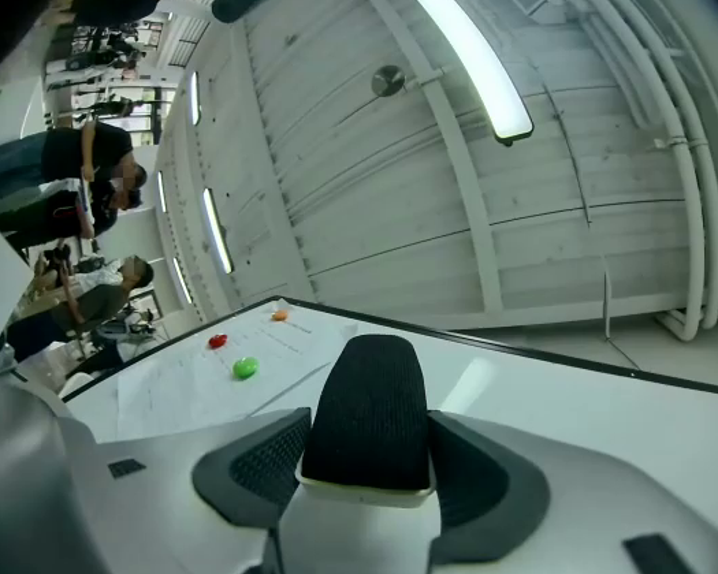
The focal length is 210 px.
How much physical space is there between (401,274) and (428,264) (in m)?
0.236

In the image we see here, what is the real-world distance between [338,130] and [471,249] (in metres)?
1.421

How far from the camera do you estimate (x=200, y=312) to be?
4.853m

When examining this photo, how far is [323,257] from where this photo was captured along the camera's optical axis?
202.1 centimetres

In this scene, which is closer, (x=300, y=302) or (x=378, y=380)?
(x=378, y=380)

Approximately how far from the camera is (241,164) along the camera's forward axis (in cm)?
234.8

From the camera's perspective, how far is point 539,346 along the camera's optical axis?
2.971 feet

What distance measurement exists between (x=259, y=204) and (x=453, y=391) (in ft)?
9.118

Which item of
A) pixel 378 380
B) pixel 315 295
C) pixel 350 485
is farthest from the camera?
pixel 315 295

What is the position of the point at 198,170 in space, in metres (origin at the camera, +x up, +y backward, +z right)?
(2.218, -3.086, -2.960)

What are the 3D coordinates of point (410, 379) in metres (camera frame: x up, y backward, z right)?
(-0.051, -0.106, 0.029)

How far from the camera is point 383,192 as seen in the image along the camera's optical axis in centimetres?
148.9

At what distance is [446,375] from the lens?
19.1 centimetres

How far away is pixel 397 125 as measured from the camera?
50.11 inches

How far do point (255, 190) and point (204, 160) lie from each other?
1.921m

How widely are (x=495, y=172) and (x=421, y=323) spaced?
1.107 m

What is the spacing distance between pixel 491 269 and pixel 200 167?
474.6cm

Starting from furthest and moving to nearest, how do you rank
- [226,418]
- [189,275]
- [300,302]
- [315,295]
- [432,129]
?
[189,275]
[315,295]
[432,129]
[300,302]
[226,418]

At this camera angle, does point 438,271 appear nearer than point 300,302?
No

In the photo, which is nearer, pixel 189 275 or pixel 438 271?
pixel 438 271

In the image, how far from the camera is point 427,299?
5.022 ft

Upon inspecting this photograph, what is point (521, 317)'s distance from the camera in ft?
3.267

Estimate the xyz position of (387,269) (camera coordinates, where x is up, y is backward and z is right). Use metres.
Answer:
(0.140, -1.660, 0.231)
